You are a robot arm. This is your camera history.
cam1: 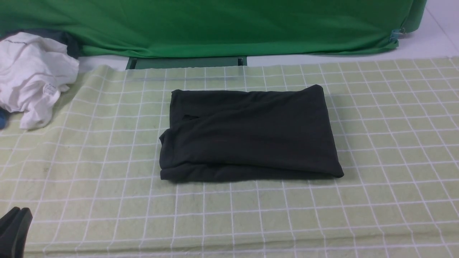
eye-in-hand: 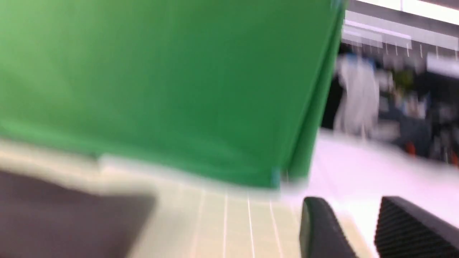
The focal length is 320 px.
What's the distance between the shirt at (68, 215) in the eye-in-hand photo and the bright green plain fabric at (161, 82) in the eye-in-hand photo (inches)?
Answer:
12.3 inches
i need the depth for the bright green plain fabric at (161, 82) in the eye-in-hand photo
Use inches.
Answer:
26.9 inches
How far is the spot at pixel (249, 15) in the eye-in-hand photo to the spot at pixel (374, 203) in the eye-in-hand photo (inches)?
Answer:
21.8 inches
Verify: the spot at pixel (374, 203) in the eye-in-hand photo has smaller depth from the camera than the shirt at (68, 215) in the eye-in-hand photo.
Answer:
no
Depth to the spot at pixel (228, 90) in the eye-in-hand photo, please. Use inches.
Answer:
26.9 inches
